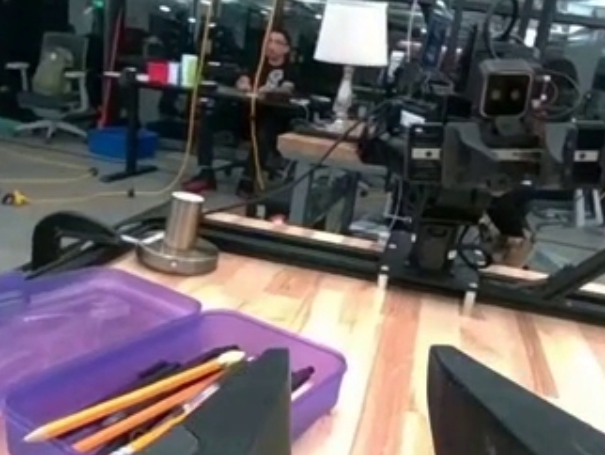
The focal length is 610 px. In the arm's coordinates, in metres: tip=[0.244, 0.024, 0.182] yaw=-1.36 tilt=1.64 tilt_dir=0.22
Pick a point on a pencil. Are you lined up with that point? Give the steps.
Pencil: at (91, 414)
Where the gripper would land if lowered straight down: below the picture
Gap right in the picture ≈ -0.114 m
Gap up in the picture ≈ 0.207 m
Picture right, in the arm's axes = (cos(yaw), sin(yaw)) = (cos(-1.36), sin(-1.36)) = (0.209, -0.978)
Picture up, in the arm's axes = (-sin(yaw), cos(yaw)) = (0.978, 0.209)
Move = gap right * picture right + gap up * picture up = -0.114 * (0.209, -0.978) + 0.207 * (0.978, 0.209) = (0.179, 0.155) m
Target = tip + move = (0.244, 0.024) + (0.179, 0.155) = (0.423, 0.179) m
Length of the move = sqrt(0.179^2 + 0.155^2) = 0.237 m
Lined up (within 0.02 m)? 0.237 >= 0.02, so no
